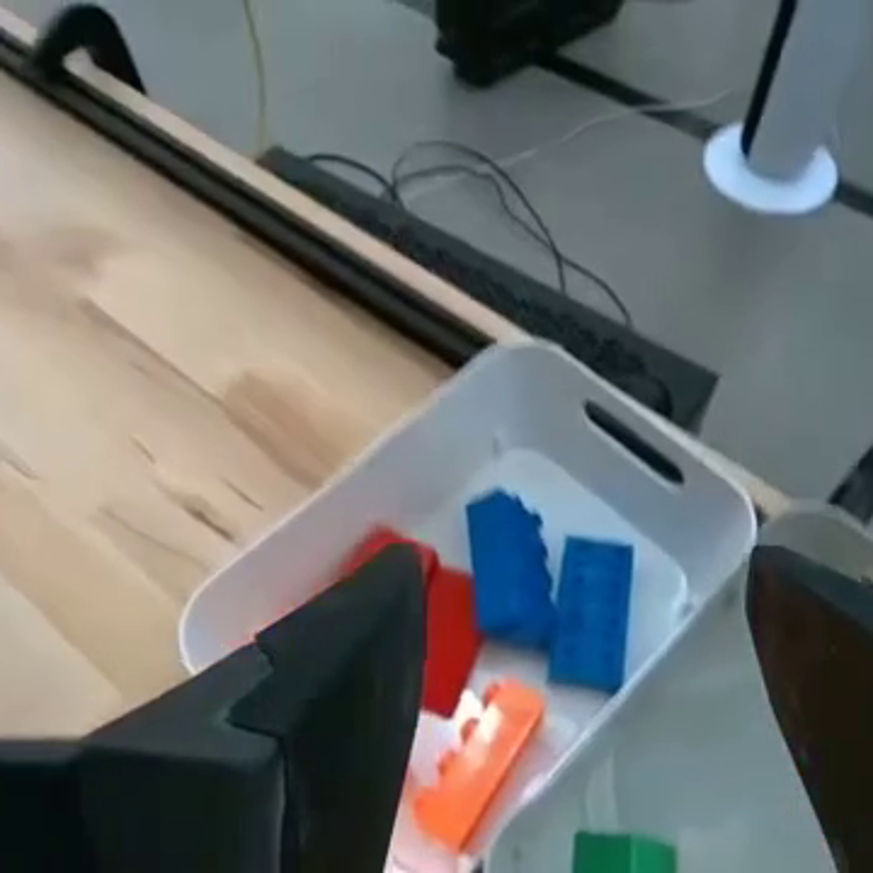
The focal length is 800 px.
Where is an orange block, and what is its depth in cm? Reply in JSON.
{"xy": [452, 801], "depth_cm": 29.6}
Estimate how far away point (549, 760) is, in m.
0.333
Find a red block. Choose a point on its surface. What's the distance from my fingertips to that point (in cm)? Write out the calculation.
Where the fingertips would meet: at (600, 577), depth ≈ 10.9 cm
Red block: at (452, 617), depth ≈ 34.7 cm
Ahead = object depth - fingertip depth = 34.7 - 10.9 = 23.8 cm
Right of the fingertips ≈ -4.1 cm
Down from the fingertips ≈ 5.8 cm
Distance = √(ahead² + right² + down²) = √(23.8² + (-4.1)² + 5.8²) = 24.8 cm
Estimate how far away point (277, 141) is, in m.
1.850
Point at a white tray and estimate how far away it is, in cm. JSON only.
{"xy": [505, 435], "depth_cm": 39.8}
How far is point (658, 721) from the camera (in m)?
0.345
